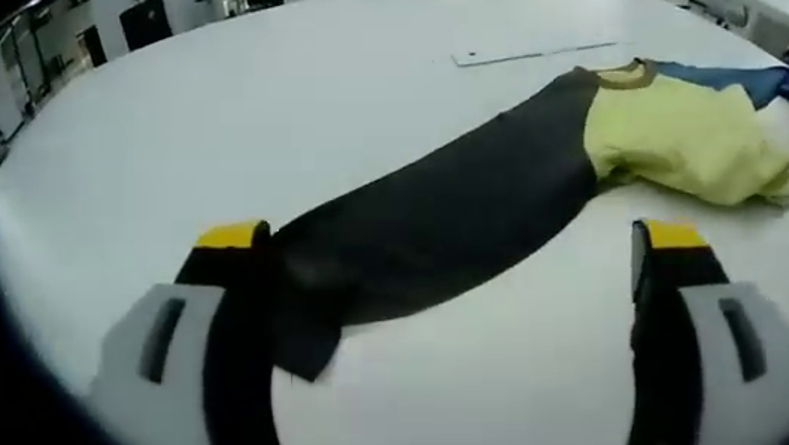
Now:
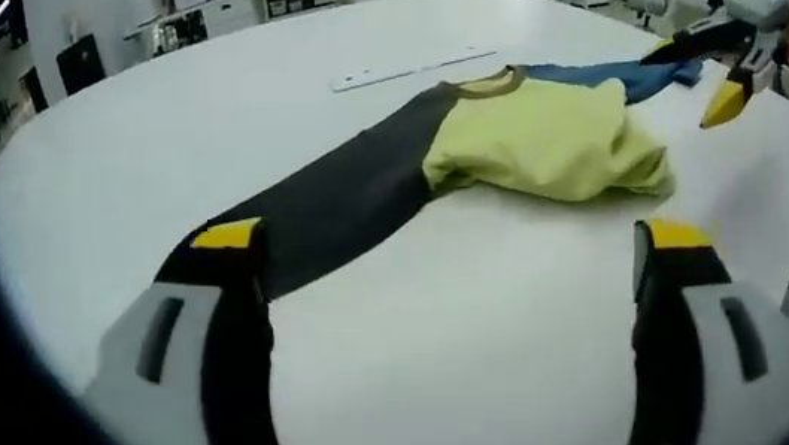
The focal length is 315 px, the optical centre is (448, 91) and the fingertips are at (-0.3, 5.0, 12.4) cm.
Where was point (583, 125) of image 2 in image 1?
[734, 128]
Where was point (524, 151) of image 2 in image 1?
[688, 148]
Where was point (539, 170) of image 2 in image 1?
[702, 170]
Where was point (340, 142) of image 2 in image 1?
[479, 124]
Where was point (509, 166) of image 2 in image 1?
[674, 163]
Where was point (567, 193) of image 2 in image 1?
[721, 196]
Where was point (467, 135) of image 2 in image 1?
[618, 127]
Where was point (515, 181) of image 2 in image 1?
[679, 180]
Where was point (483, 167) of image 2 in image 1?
[649, 164]
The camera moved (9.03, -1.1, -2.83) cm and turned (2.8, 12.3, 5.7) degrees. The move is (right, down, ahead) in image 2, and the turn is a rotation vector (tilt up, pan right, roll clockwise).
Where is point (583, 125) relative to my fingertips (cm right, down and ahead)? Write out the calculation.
Match in image 1: (734, 128)
Lens distortion: too large to triangulate
Depth ≈ 27.3 cm
Right of the camera ≈ 12.6 cm
Down from the camera ≈ 3.2 cm
Offset = (right, down, depth) − fingertips = (12.6, 3.2, 27.3) − (-0.3, 5.0, 12.4) = (12.9, -1.8, 14.9) cm
Is that point where the fingertips would close? no
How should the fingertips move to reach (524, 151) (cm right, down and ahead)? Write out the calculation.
Match in image 1: (688, 148)
Lens distortion: too large to triangulate
Depth ≈ 26.2 cm
Right of the camera ≈ 6.5 cm
Down from the camera ≈ 5.2 cm
Offset = (right, down, depth) − fingertips = (6.5, 5.2, 26.2) − (-0.3, 5.0, 12.4) = (6.8, 0.2, 13.8) cm
Is that point where the fingertips would close? no
